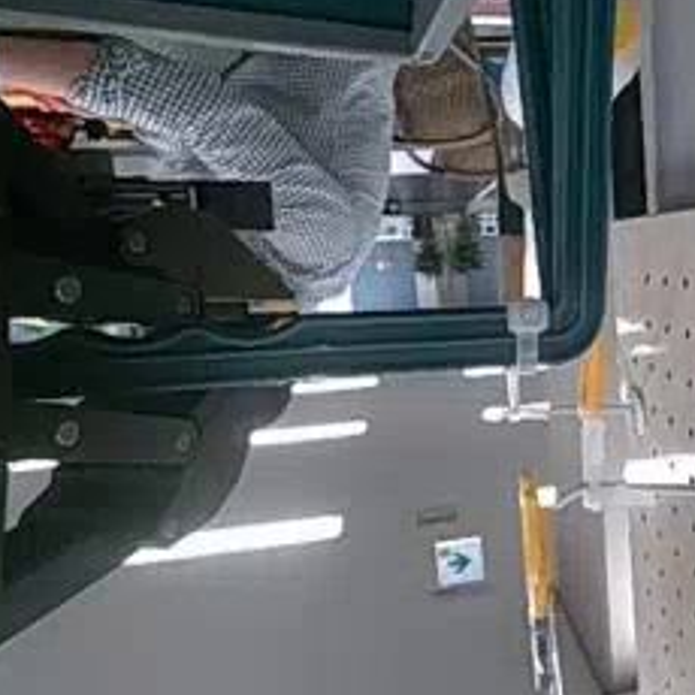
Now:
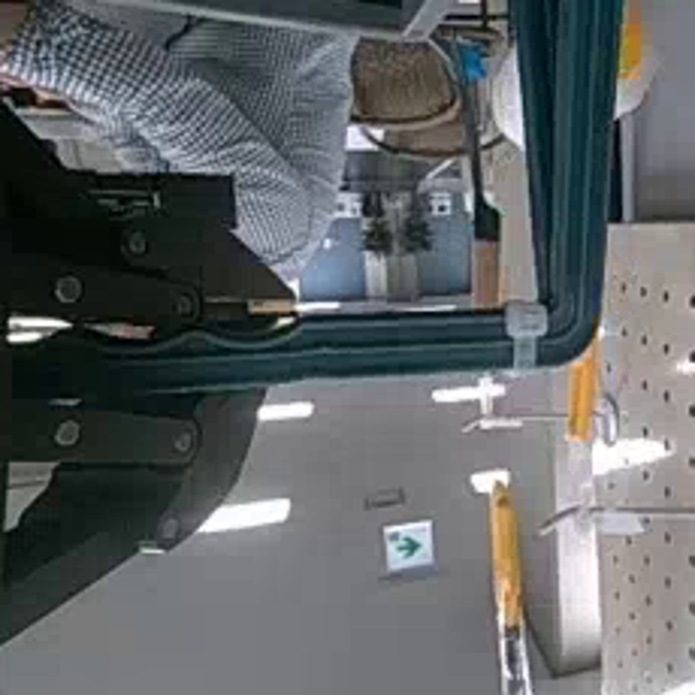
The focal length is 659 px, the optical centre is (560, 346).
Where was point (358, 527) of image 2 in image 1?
[409, 543]
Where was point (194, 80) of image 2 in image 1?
[248, 106]
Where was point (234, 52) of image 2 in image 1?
[284, 80]
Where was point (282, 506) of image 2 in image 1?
[334, 522]
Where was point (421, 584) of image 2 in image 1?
[473, 601]
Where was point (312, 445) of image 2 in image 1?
[364, 463]
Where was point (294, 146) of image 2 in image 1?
[343, 167]
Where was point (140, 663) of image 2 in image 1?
[203, 673]
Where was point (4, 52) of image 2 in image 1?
[77, 87]
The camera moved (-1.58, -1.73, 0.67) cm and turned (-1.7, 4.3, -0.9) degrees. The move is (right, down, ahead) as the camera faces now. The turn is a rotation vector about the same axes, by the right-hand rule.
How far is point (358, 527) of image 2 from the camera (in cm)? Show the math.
Same point in image 1: (409, 543)
Lens distortion: small
Corrected for the turn = (409, 543) rotated by (1.7, -4.3, 0.9) degrees = (354, 523)
Parallax in x = 354 - 358 = -4 px, too small to triangulate
Estimated depth ≈ 301.3 cm
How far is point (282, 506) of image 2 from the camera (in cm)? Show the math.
Same point in image 1: (334, 522)
Lens distortion: small
Corrected for the turn = (334, 522) rotated by (1.7, -4.3, 0.9) degrees = (276, 502)
Parallax in x = 276 - 282 = -6 px, too small to triangulate
Estimated depth ≈ 300.4 cm
